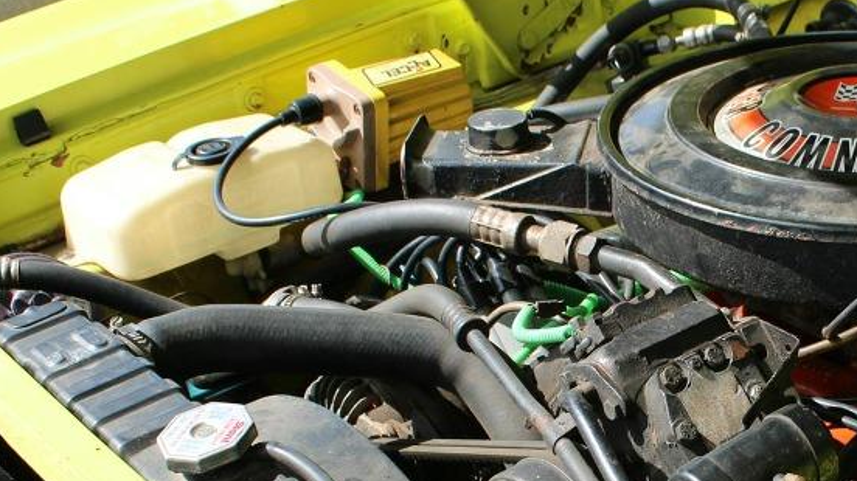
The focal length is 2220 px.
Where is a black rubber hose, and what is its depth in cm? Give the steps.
Pixel: (328, 352)
Edges: (137, 325), (522, 411)
Apparent size = √((522 − 137)² + (411 − 325)²) = 394 px
Actual size ≈ 31.2 cm
Depth = focal length × actual size / apparent size = 2220 × 31.2 / 394 = 175.8 cm
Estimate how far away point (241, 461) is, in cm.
153.6
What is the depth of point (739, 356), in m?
1.54
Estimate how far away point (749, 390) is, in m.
1.52
